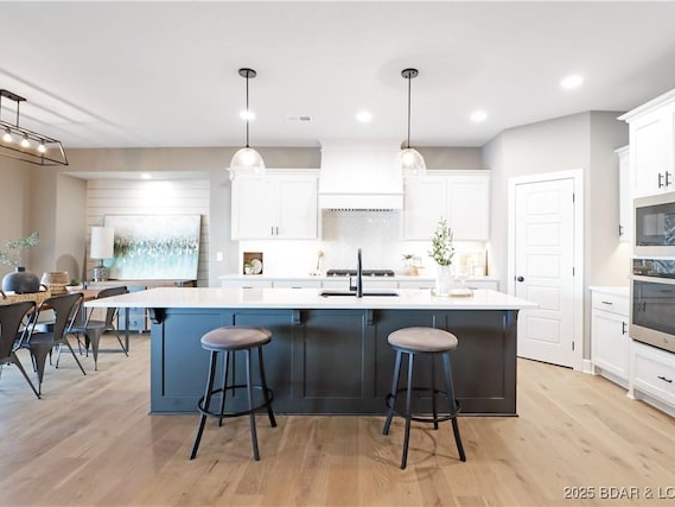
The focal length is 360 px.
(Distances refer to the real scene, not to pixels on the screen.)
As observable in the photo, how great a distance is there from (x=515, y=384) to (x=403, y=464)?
3.88 ft

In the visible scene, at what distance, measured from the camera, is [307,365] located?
108 inches

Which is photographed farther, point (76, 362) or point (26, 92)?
point (76, 362)

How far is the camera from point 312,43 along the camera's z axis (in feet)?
8.59

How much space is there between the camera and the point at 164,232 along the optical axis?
5.80 m

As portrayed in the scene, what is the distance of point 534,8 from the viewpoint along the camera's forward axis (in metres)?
2.18

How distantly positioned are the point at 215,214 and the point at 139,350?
205 cm

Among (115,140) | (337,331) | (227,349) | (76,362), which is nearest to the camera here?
(227,349)

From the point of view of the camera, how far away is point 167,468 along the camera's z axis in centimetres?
213

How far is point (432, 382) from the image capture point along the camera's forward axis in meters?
2.43

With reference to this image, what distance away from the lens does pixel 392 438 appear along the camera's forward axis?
7.85 ft

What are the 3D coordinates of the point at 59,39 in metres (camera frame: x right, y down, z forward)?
(-1.98, -1.52, 2.66)

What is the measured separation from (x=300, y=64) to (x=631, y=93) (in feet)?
10.3

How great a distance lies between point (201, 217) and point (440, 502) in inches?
204

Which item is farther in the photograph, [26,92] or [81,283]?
[81,283]

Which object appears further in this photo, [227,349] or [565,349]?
[565,349]

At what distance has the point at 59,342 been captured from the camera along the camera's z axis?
3561 millimetres

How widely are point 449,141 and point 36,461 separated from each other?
201 inches

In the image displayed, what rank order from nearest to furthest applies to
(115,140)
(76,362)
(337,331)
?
(337,331) → (76,362) → (115,140)

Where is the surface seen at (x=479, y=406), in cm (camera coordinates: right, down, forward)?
(109, 117, 270)

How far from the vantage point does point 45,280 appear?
4.36 m

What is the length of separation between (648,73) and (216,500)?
4409 millimetres

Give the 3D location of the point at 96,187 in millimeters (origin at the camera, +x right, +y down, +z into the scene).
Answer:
(-3890, -1075, 6019)
